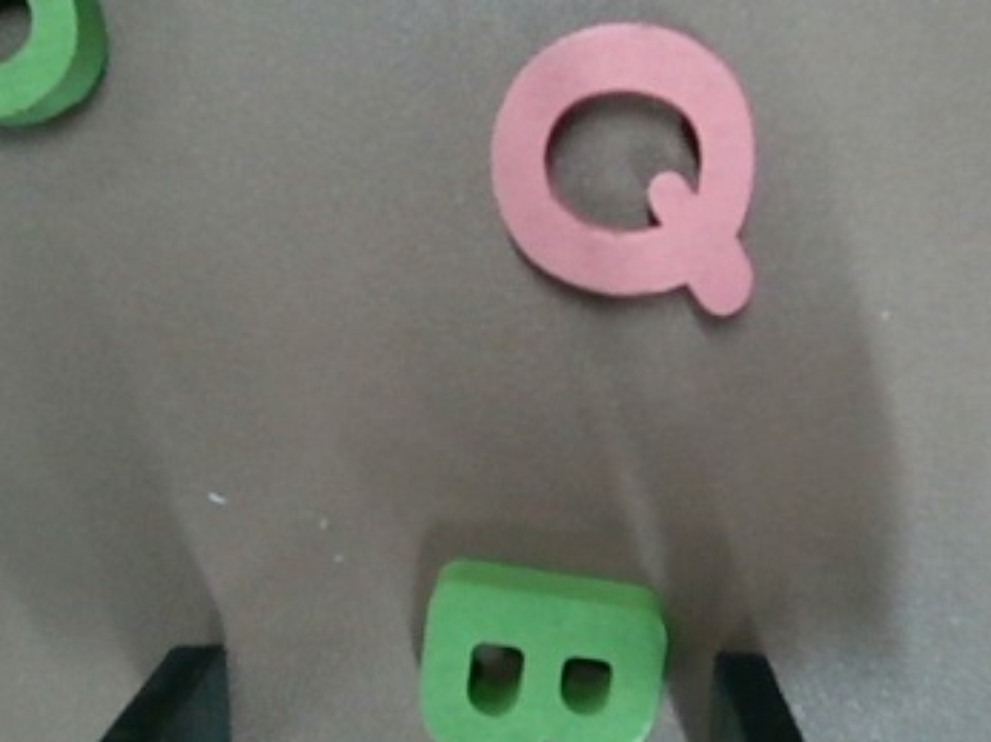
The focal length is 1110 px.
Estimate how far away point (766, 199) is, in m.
0.142
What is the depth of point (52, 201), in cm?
14.7
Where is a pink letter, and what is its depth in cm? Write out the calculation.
Position in the image: (688, 247)
Edges: (622, 24), (622, 296)
Size in the image = 296 - 24 = 272 px
Actual size ≈ 3.3 cm
Distance = focal length * actual size / size in the image = 1110 * 3.3 / 272 = 13.5 cm
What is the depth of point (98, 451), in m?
0.151
